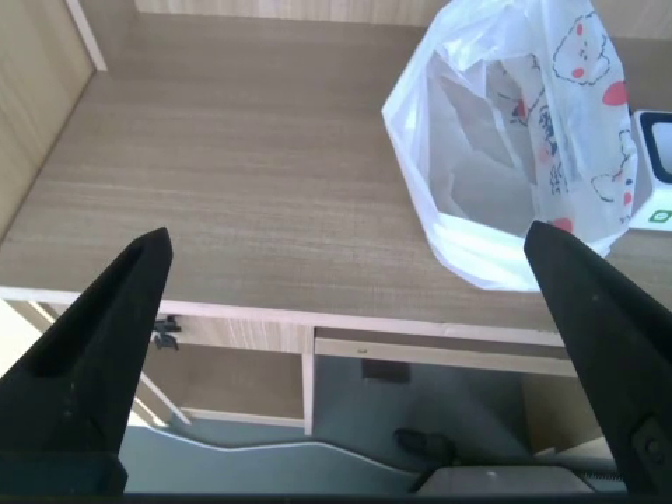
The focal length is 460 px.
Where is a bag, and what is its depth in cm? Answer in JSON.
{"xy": [514, 126], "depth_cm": 53.1}
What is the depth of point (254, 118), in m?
0.55
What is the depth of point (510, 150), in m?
0.52
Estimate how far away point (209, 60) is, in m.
0.60
